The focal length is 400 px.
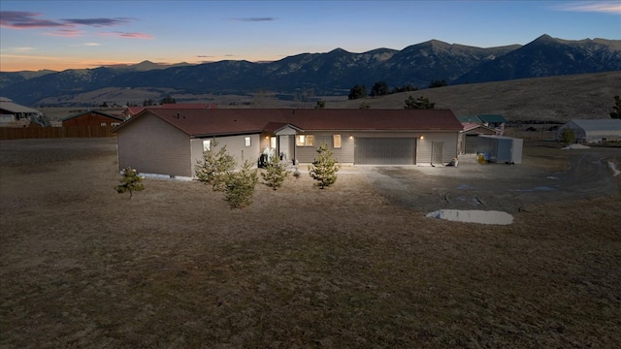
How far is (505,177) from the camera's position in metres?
28.5

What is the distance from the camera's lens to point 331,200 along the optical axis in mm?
21203

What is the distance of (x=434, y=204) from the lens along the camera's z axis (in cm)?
2030

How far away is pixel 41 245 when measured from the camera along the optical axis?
1363 cm

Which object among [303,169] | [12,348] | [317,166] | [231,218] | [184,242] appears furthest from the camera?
[303,169]

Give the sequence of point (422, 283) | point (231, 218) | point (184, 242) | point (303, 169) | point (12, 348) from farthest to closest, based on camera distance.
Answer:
point (303, 169)
point (231, 218)
point (184, 242)
point (422, 283)
point (12, 348)

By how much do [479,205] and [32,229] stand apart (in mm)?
19842

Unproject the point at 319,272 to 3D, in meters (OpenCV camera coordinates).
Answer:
(0.26, 2.80, 11.43)

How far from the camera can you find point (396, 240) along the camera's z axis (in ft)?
47.1

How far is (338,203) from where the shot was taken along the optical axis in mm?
20516

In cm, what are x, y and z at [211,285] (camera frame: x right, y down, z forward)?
(-262, 292, 1057)

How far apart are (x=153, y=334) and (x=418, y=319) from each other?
562 centimetres

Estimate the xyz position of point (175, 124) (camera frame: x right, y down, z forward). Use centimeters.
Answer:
(-889, -328, 2639)

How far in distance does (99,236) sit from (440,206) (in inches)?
589

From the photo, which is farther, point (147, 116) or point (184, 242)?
point (147, 116)

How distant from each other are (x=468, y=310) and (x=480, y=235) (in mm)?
6565

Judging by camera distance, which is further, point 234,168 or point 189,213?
point 234,168

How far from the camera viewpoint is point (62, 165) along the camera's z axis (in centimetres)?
3328

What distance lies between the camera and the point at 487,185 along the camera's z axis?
83.8ft

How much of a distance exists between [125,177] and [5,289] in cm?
1084

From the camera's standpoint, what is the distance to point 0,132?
57.3 metres

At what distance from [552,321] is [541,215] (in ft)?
34.7

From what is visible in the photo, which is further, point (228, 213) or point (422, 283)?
point (228, 213)
